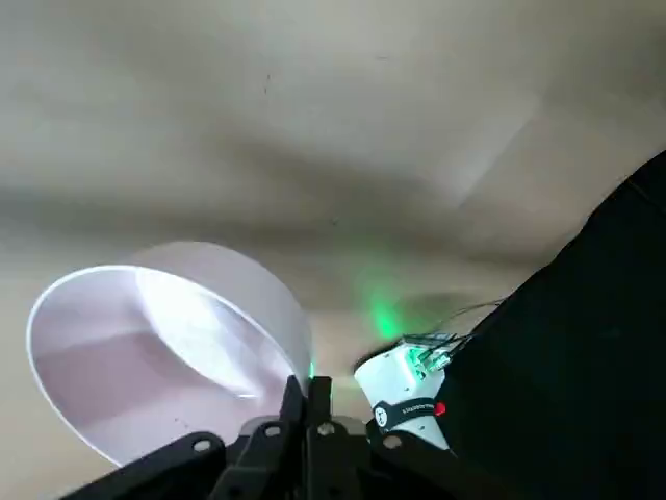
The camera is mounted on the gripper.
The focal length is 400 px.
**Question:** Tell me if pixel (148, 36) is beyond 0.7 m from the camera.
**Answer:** no

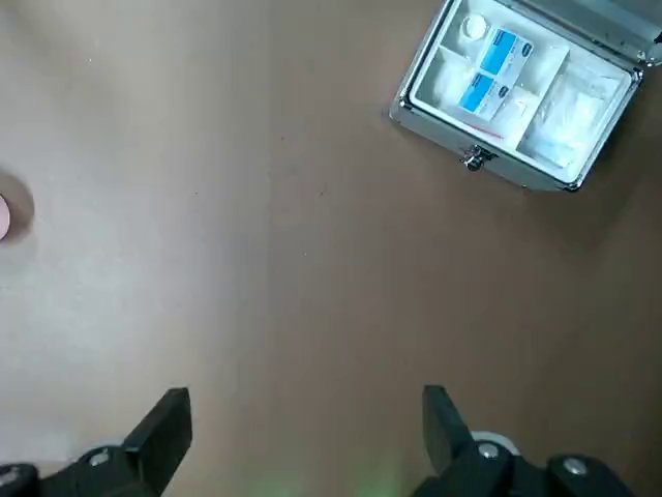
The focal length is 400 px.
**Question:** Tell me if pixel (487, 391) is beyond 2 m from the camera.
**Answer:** no

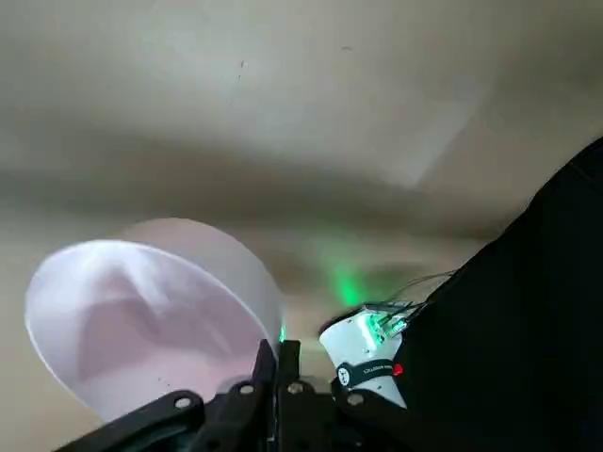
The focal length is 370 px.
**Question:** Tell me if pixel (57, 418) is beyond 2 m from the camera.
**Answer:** no

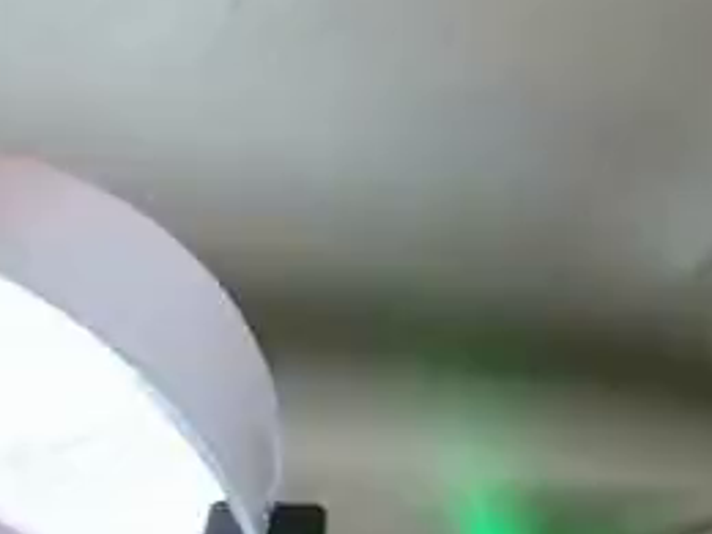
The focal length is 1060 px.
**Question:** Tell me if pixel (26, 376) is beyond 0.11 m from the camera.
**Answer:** yes

